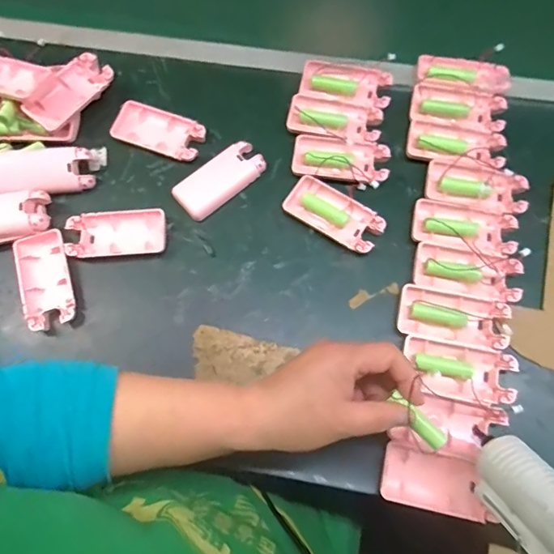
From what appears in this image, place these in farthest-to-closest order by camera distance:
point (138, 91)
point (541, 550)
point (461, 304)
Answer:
point (138, 91), point (461, 304), point (541, 550)

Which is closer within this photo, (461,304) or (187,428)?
(187,428)

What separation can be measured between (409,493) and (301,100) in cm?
38.9

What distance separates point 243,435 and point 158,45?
46.9 cm

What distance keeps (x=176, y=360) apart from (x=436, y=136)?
1.125 ft

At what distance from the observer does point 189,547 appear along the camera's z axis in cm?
27.2

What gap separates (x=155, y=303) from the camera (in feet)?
1.412

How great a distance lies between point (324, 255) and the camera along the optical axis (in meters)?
0.442

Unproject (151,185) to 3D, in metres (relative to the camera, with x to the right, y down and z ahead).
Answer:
(-0.131, -0.096, 0.473)

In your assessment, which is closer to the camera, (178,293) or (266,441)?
(266,441)

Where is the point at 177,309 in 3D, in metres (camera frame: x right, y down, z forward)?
(-0.094, 0.031, 0.428)

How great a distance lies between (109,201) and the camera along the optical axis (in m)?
0.467

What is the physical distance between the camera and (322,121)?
0.477 meters

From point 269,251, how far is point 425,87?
0.244m

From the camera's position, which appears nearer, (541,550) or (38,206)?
(541,550)

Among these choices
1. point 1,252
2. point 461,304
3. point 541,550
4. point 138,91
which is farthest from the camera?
point 138,91

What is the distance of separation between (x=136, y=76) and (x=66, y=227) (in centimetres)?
19.8

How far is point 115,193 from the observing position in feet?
1.542

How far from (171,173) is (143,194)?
0.036 metres

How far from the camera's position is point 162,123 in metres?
0.482

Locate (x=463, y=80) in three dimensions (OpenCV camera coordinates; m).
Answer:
(0.198, -0.208, 0.480)

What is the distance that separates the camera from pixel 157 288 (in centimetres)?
43.5

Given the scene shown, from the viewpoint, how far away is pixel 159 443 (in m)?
0.311
